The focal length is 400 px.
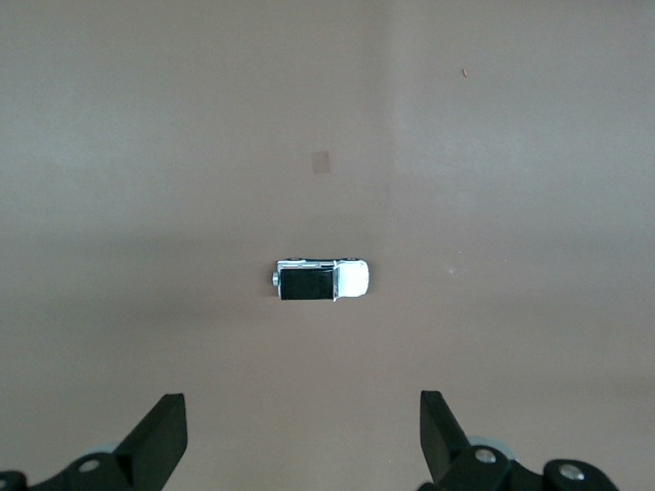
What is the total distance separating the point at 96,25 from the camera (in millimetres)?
502

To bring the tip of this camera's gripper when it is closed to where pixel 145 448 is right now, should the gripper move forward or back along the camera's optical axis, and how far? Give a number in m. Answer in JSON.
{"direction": "back", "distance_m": 0.046}

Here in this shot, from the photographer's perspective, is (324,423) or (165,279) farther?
(324,423)

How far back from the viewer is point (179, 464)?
24.17 inches

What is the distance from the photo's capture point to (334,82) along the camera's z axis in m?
0.528

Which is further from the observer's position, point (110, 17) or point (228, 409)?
point (228, 409)

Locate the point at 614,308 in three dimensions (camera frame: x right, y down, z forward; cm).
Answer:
(43.7, 9.0, 60.5)

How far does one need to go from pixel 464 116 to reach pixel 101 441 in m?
0.717

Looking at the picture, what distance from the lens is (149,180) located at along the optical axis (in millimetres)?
538

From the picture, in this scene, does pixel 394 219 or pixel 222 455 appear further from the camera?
pixel 222 455

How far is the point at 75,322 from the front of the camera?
22.31 inches

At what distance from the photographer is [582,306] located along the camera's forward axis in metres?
0.602

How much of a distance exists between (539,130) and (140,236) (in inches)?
22.77

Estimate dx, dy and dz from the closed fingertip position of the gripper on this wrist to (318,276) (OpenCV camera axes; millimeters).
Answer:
(-5, -27, 363)

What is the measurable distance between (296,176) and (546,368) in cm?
48.6

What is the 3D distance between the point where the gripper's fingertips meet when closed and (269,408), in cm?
48.5

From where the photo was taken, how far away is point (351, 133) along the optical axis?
0.541m

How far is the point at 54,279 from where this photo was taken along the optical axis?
55.4 cm

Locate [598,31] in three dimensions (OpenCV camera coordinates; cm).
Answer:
(36.3, -29.7, 53.4)

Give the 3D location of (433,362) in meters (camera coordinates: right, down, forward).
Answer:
(0.158, 0.173, 0.607)

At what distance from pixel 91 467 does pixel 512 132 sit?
59.2 cm

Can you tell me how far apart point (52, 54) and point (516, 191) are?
648mm

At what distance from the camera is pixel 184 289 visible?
0.567 metres

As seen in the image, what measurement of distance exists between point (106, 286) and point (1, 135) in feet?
0.779

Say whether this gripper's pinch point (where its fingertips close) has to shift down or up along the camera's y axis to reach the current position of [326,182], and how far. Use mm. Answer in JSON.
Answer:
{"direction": "up", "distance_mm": 156}
